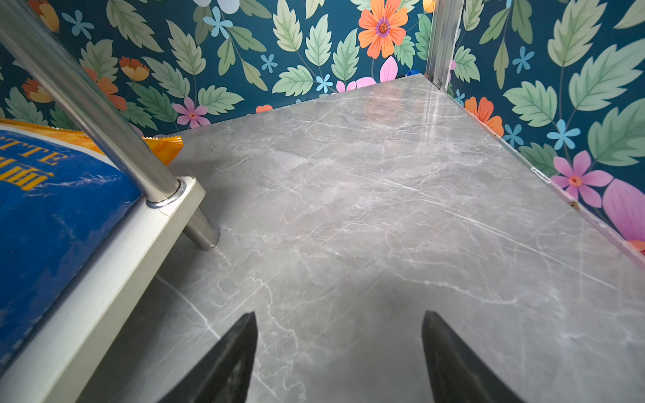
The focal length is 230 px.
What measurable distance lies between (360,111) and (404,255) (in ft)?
0.78

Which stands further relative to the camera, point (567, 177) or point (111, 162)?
point (567, 177)

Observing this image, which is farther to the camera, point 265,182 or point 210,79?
point 210,79

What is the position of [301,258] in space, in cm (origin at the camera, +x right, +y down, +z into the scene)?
(-3.2, 5.5, 20.6)

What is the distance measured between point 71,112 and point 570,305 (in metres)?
0.33

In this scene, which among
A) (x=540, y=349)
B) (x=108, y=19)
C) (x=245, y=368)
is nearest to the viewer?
(x=245, y=368)

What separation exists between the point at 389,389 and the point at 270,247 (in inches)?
5.53

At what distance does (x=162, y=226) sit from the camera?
0.540 ft

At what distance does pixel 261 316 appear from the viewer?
0.18 meters

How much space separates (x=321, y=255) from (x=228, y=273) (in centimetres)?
8.7

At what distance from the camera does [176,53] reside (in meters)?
0.36

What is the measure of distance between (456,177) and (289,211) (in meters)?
0.18

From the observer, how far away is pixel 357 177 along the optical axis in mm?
264

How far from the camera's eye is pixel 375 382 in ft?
0.47

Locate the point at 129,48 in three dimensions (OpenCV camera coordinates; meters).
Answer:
(-0.324, -0.211, 0.348)

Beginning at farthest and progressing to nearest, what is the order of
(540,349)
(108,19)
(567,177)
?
(108,19) → (567,177) → (540,349)

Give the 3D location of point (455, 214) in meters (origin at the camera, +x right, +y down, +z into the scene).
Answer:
(0.110, 0.018, 0.213)

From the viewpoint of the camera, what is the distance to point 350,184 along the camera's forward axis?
257mm

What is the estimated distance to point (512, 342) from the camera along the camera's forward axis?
0.15m

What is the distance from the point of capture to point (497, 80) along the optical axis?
0.33 metres

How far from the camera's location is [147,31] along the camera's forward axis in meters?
0.34

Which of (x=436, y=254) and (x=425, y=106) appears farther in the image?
(x=425, y=106)

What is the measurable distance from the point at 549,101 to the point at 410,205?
8.49 inches
